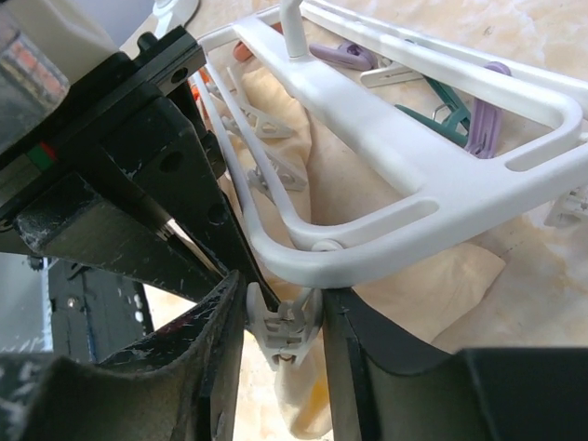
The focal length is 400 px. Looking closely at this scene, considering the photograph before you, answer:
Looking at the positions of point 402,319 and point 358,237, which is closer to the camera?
point 358,237

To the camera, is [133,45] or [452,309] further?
[133,45]

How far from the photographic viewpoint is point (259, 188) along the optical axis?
0.165 m

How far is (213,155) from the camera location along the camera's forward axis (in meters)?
0.167

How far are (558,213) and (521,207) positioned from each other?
9.6 cm

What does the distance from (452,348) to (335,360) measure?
120 millimetres

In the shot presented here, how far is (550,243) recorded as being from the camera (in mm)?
201

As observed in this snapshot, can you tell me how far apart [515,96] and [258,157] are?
112 mm

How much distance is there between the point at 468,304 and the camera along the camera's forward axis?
0.210 m

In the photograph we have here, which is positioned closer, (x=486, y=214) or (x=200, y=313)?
(x=200, y=313)

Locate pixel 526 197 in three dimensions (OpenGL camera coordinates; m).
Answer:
(0.073, 0.007, -0.125)

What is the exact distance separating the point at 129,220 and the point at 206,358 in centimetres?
5.4

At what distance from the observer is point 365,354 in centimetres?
7.5

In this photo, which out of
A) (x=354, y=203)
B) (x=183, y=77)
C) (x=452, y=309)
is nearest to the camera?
(x=183, y=77)

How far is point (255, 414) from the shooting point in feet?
0.829

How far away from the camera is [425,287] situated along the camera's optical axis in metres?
0.213

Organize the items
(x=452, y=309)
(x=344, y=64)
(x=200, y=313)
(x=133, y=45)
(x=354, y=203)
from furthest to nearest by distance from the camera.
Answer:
(x=133, y=45)
(x=344, y=64)
(x=354, y=203)
(x=452, y=309)
(x=200, y=313)

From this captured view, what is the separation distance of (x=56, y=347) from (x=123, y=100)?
1.203ft

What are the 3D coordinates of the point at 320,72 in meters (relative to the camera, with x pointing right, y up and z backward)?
(0.015, 0.081, -0.220)

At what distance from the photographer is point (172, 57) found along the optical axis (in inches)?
4.57

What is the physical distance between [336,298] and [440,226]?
3.9 cm

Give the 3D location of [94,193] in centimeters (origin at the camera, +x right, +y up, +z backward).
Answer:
(-5.2, 0.7, -10.6)

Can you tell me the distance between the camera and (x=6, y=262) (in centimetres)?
52.4
